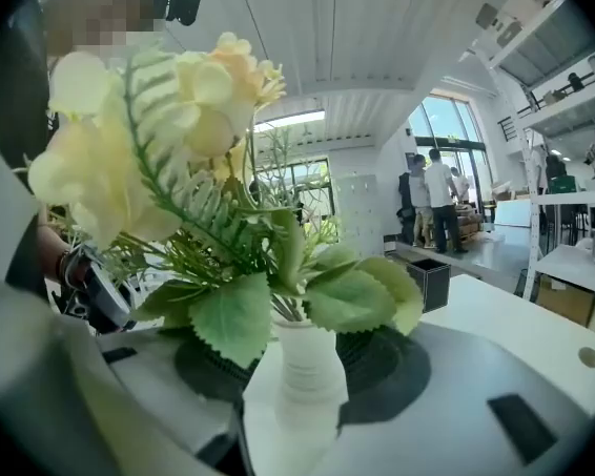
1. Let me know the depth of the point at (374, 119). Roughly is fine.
~248cm.
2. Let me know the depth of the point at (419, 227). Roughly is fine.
~240cm.
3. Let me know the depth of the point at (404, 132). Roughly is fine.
~303cm.
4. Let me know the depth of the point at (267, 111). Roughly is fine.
~215cm.
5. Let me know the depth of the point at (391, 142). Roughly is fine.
~312cm.
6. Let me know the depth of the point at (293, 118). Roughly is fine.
~186cm.
